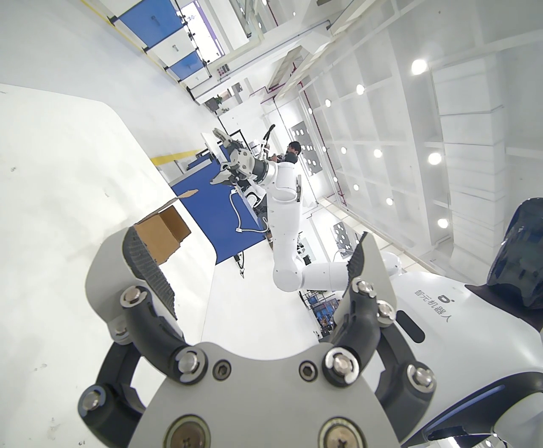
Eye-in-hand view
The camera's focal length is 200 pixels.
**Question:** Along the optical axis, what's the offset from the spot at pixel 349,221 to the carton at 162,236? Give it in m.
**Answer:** -6.08 m.

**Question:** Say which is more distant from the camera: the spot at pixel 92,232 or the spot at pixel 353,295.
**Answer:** The spot at pixel 92,232.

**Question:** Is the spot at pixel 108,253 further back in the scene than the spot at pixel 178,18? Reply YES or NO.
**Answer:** NO.

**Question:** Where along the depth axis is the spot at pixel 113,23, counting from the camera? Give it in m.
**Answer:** 2.87 m.

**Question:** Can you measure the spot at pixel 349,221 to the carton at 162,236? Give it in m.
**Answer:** 6.74 m.

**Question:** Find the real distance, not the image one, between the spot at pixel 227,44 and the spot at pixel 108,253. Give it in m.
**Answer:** 6.97 m.

